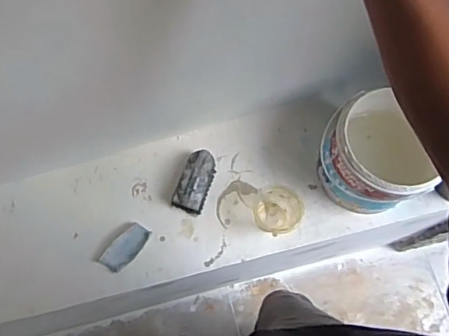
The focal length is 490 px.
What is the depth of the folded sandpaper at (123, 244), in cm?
94.0
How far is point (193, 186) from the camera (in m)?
0.928
